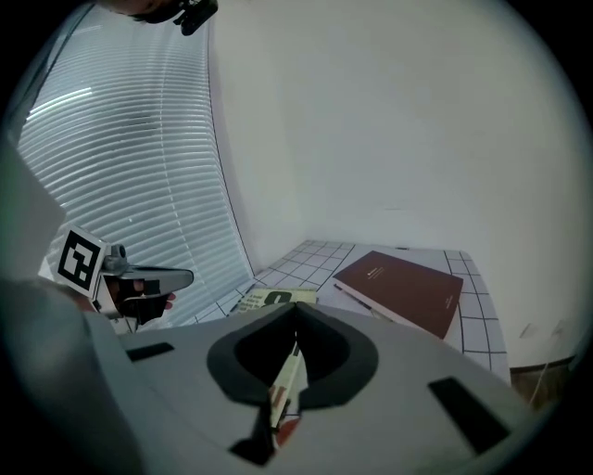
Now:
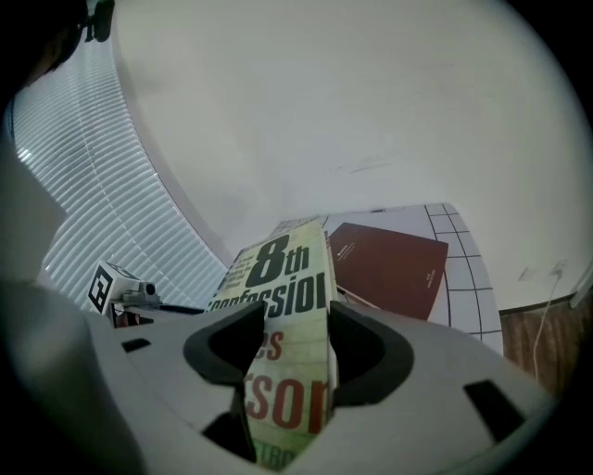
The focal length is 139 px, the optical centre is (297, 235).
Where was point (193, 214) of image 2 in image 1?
[238, 205]
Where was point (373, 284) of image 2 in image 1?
[399, 301]
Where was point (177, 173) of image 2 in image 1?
[236, 165]
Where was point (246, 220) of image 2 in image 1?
[279, 227]
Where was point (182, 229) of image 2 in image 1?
[222, 215]
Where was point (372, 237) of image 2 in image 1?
[399, 266]
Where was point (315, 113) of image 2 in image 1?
[367, 153]
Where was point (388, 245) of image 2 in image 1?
[412, 274]
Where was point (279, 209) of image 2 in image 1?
[309, 227]
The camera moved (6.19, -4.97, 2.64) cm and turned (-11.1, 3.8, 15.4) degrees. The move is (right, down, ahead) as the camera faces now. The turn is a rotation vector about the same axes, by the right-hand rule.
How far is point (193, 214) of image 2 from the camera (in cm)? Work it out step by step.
Same point in image 1: (238, 205)
Lens distortion: too large to triangulate
Depth by eye ≈ 33.7 cm
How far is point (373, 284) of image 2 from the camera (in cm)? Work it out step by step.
Same point in image 1: (399, 301)
Lens distortion: too large to triangulate
Depth by eye ≈ 19.1 cm
